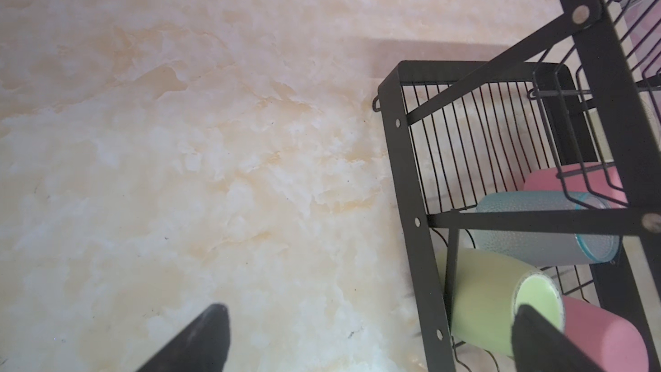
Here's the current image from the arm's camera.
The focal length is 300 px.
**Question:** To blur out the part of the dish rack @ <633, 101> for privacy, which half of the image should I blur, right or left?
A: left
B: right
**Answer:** B: right

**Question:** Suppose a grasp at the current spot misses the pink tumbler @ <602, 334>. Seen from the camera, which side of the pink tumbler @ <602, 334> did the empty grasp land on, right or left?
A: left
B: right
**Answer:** A: left

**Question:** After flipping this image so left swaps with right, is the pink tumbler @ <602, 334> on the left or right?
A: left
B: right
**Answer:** A: left

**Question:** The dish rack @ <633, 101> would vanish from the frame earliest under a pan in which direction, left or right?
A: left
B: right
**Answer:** A: left

